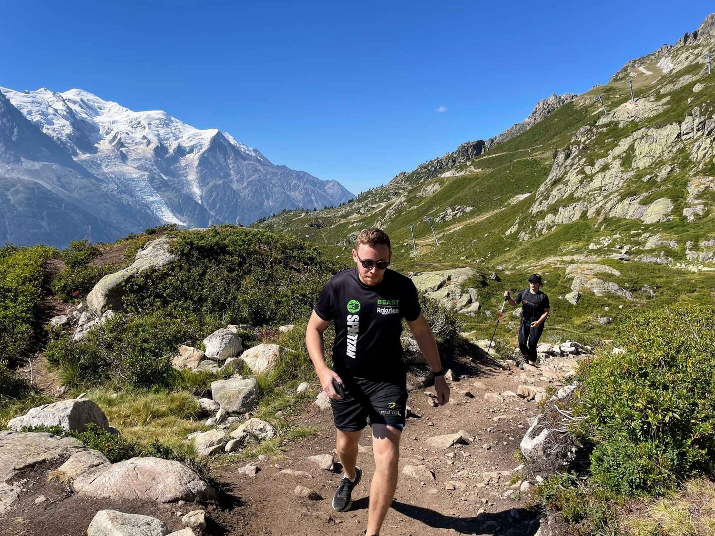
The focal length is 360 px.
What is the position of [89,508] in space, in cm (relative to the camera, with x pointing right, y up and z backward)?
(-274, -245, -366)

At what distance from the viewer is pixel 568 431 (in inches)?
185

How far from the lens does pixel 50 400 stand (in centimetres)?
772

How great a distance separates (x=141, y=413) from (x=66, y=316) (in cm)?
699

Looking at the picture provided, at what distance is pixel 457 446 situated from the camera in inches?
259

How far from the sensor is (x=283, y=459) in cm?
595

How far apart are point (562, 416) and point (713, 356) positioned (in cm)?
194

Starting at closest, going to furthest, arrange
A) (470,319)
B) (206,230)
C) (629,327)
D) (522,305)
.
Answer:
(629,327), (522,305), (206,230), (470,319)

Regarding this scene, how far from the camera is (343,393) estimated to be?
13.1 feet

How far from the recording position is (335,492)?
4.87 m

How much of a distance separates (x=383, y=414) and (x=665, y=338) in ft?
13.9

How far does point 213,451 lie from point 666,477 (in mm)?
6132

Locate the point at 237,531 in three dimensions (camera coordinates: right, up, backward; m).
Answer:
(-1.32, -2.91, -3.94)

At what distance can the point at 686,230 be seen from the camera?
33.6 meters

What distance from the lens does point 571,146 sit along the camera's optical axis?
7594 cm

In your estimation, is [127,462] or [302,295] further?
[302,295]

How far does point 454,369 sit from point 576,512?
644cm

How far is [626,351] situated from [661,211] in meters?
45.0

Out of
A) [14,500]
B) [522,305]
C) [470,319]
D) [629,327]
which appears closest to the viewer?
[14,500]

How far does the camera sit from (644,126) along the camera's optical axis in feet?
187

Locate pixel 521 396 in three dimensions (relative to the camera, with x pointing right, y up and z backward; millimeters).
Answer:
(3988, -3123, -8727)

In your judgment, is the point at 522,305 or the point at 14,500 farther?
the point at 522,305

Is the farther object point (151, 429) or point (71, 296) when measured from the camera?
point (71, 296)
